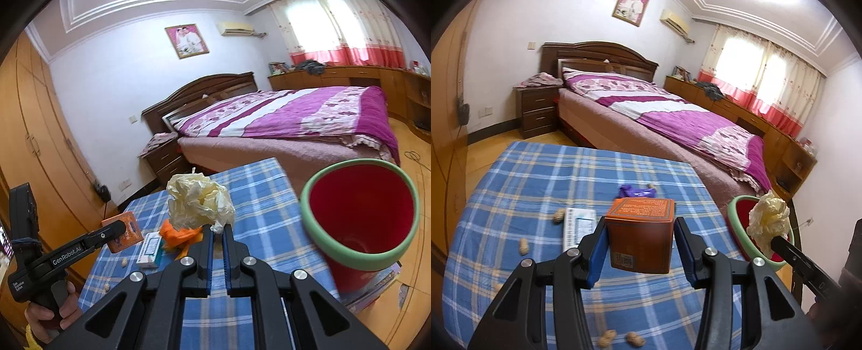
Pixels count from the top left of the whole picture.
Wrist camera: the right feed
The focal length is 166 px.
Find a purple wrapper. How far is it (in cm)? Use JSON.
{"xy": [636, 192], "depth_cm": 32.6}
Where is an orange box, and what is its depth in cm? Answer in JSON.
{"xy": [640, 242], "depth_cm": 10.3}
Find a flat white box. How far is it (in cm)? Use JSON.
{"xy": [579, 223], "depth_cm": 23.3}
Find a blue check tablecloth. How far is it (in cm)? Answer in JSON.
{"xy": [539, 175], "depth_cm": 30.8}
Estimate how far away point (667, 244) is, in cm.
10.1
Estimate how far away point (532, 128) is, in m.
1.327
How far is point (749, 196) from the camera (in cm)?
42.9
